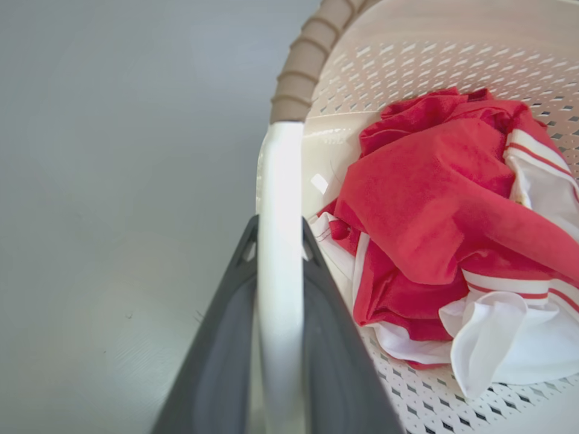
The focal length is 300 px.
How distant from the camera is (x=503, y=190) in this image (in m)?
0.195

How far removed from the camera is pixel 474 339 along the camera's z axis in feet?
0.613

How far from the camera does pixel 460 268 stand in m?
0.202

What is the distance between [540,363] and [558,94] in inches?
7.09

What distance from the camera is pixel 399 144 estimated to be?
191 millimetres

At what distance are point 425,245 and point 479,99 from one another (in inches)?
4.61

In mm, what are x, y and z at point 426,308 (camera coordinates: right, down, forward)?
(93, 63, 210)

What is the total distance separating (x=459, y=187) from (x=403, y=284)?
74 mm

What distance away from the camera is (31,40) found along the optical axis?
293mm

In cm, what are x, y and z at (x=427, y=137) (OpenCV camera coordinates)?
(8.3, -4.8, 18.3)

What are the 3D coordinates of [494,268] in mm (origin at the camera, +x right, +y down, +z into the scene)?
(127, 32, 191)

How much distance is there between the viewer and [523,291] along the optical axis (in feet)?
0.612

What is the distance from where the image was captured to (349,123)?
225 mm

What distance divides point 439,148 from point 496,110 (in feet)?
0.217

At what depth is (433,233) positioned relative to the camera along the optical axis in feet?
0.599

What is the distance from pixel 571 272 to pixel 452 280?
6.6 centimetres

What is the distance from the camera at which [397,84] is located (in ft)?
0.654

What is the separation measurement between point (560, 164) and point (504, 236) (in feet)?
0.245
